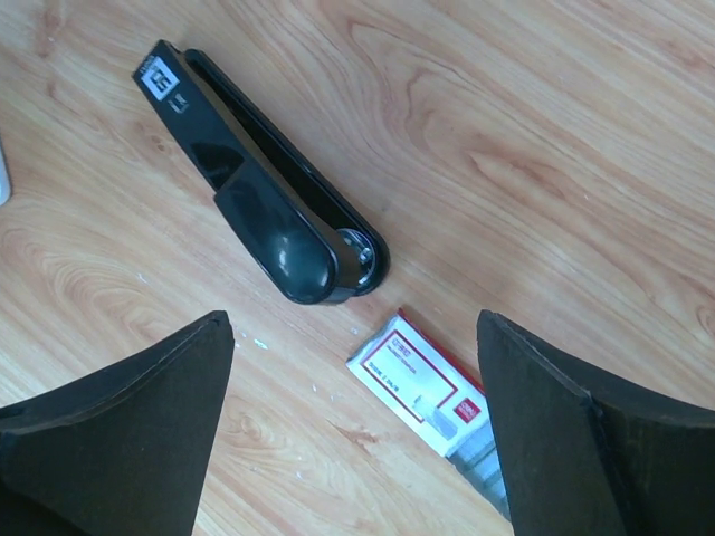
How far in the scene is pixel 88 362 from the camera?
29.0 cm

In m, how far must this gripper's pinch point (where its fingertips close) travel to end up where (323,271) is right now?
0.034

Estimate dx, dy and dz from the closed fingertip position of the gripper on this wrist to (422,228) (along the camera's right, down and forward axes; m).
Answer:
(0.039, -0.037, 0.088)

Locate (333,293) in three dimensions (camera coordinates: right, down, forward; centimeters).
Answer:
(-0.9, 0.9, 18.3)

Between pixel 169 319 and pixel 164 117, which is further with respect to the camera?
pixel 169 319

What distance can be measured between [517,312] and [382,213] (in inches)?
3.22

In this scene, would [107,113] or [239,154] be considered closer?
[239,154]

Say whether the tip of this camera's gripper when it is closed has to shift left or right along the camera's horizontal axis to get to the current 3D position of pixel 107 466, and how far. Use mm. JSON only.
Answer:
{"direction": "left", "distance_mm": 33}

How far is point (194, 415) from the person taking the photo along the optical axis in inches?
4.48

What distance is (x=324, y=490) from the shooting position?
0.889 feet

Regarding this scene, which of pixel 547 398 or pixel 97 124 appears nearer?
pixel 547 398

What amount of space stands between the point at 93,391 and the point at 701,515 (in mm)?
93

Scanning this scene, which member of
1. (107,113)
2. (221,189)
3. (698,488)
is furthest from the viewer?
(107,113)

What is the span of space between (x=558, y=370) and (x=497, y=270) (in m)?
0.144

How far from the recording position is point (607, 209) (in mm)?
219

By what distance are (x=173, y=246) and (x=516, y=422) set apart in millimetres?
214

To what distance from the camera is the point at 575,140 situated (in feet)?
0.712

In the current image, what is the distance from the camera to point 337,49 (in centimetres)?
23.2

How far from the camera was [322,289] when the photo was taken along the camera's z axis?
180 millimetres

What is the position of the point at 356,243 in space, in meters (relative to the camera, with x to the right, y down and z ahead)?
(0.000, -0.012, 0.231)

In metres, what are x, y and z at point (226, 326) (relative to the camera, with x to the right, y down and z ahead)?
(-0.038, 0.017, 0.140)

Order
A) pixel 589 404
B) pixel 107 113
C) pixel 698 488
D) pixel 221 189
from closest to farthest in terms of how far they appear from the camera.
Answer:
pixel 698 488, pixel 589 404, pixel 221 189, pixel 107 113

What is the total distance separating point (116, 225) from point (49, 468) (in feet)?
0.778

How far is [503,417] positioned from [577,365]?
0.030m

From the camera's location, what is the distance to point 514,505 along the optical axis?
11.4cm

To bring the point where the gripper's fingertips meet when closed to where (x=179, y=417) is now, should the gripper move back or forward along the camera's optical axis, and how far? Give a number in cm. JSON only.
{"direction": "back", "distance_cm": 4.5}

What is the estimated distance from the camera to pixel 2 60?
10.61 inches
